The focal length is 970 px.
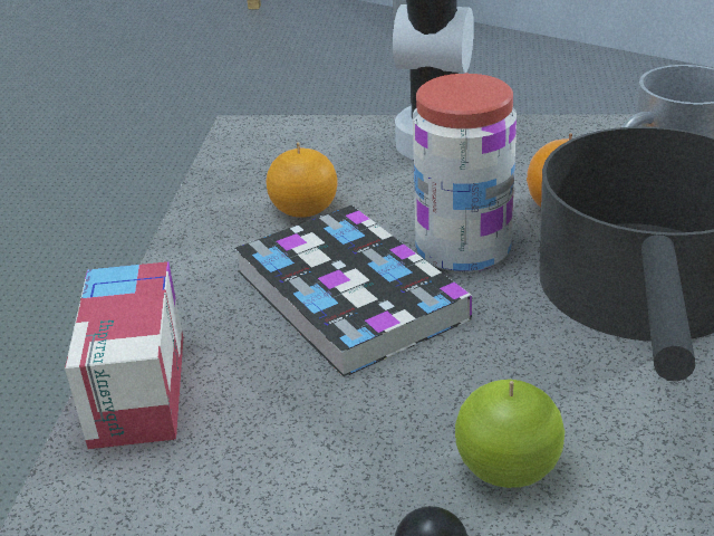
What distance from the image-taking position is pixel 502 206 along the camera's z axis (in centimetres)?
78.4

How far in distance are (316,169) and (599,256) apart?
0.280 m

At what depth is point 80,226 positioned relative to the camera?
272.4cm

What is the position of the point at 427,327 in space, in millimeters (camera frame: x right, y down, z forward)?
(54, 45, 738)

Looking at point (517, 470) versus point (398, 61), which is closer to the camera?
point (517, 470)

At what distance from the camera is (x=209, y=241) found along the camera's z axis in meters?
0.876

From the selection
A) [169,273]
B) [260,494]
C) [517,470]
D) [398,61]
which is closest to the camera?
[517,470]

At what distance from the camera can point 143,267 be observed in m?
0.714

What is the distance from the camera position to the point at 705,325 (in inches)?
28.38

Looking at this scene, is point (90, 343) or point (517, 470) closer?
point (517, 470)

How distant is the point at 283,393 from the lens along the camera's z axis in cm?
69.9

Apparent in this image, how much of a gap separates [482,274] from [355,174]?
21.2 cm

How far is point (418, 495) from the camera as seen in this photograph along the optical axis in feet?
2.007

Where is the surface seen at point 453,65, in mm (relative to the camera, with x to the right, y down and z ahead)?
(91, -192, 922)

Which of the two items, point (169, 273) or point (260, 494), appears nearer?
point (260, 494)

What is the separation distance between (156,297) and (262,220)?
0.237 meters

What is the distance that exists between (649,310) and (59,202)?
2.499m

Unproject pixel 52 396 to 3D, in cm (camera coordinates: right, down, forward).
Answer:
(-66.1, 28.0, 212.0)

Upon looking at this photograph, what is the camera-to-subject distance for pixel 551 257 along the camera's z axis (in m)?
0.751

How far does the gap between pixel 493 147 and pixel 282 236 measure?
0.198 m

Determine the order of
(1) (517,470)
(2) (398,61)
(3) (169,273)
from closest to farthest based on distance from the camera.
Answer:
(1) (517,470) < (3) (169,273) < (2) (398,61)

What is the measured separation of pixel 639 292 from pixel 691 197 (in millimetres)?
161

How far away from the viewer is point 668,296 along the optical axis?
58.0 cm
